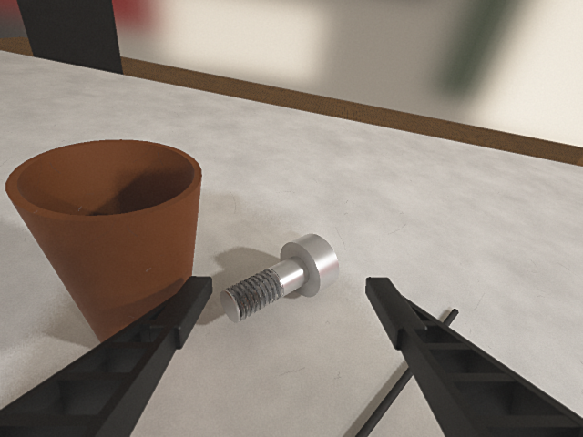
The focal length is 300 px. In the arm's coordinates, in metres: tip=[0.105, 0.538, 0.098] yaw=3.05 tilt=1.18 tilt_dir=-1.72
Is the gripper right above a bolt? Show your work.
Bolt: pixel (284, 278)
Going straight down, the gripper lands at: (274, 352)
Offset right in the image ~ 0.001 m
Offset up in the image ~ 0.031 m
Image right, in the arm's axes = (cos(yaw), sin(yaw)) = (cos(3.05), sin(3.05)) = (-0.996, 0.091)
Image up, in the arm's axes = (-sin(yaw), cos(yaw)) = (-0.091, -0.996)
Move = offset right * image right + offset up * image up = 0.001 * (-0.996, 0.091) + 0.031 * (-0.091, -0.996) = (-0.004, -0.031) m
Goal = tip + move = (0.105, 0.538) + (-0.004, -0.031) = (0.101, 0.507) m
Length of the move = sqrt((-0.004)**2 + (-0.031)**2) = 0.031 m
Lined up (within 0.02 m)? 0.031 >= 0.02, so no
